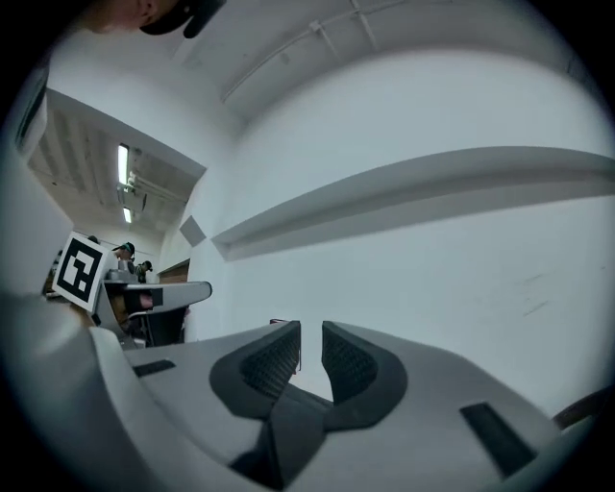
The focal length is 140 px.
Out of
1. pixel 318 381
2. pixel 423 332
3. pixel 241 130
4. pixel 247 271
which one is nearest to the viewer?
pixel 423 332

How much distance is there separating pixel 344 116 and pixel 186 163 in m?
1.353

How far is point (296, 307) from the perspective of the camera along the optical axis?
61.8cm

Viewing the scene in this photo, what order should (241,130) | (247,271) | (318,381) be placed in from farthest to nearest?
(241,130) → (247,271) → (318,381)

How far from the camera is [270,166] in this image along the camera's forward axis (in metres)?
0.750

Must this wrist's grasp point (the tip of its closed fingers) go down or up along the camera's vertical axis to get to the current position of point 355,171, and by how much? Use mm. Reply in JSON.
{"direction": "up", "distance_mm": 313}

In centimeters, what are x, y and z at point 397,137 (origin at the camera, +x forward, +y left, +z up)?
(38.3, -30.7, 38.3)

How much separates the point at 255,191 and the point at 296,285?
0.560 metres

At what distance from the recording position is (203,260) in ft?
2.950

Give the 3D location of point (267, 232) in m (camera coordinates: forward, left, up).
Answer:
(0.843, 0.243, 0.098)

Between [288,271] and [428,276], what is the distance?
566mm

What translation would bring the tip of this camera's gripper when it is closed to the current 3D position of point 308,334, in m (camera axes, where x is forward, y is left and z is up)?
(0.449, -0.009, -0.308)

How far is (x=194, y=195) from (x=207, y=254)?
567mm

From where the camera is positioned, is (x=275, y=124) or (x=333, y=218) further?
(x=275, y=124)

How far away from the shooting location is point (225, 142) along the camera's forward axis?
1.237 meters

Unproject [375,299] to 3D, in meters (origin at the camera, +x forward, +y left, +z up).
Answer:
(0.458, -0.229, -0.174)

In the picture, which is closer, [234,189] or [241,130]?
[234,189]

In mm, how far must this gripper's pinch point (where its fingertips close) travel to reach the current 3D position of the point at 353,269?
455

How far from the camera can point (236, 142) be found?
1.365 meters

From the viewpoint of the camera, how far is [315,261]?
24.49 inches

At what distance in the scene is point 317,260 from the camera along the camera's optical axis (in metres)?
0.618

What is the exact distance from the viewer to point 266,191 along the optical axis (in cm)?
69.3

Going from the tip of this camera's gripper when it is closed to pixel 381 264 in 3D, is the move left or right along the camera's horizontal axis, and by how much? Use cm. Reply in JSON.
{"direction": "right", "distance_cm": 26.0}

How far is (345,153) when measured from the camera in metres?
0.488

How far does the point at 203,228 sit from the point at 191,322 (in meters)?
0.702

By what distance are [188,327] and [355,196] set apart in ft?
4.617

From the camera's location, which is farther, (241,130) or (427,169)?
(241,130)
